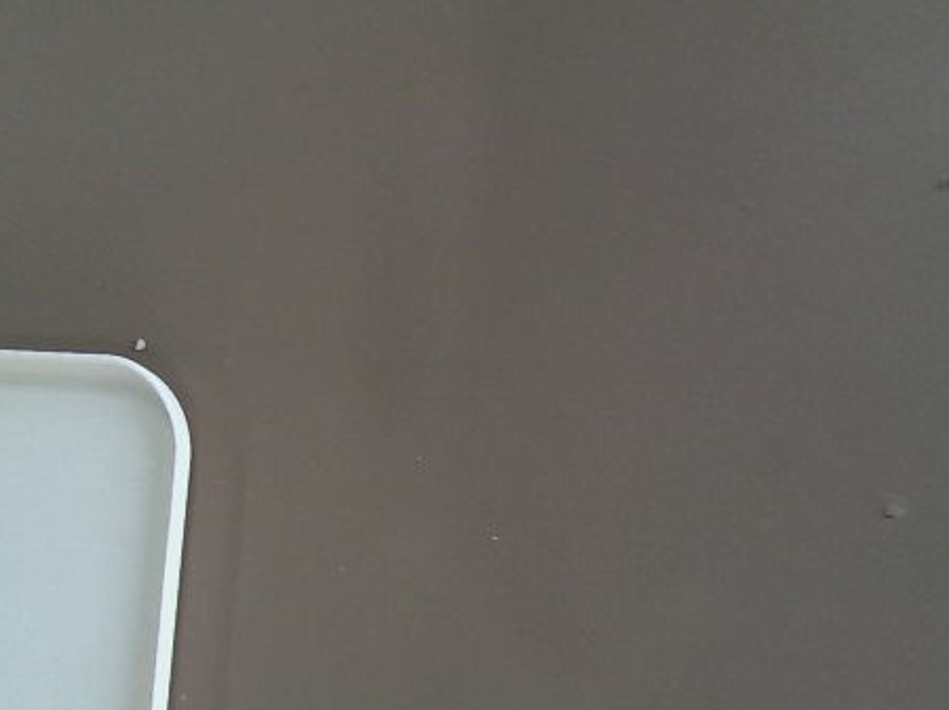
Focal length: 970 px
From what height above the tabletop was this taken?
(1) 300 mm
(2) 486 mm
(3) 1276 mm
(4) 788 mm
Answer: (1)
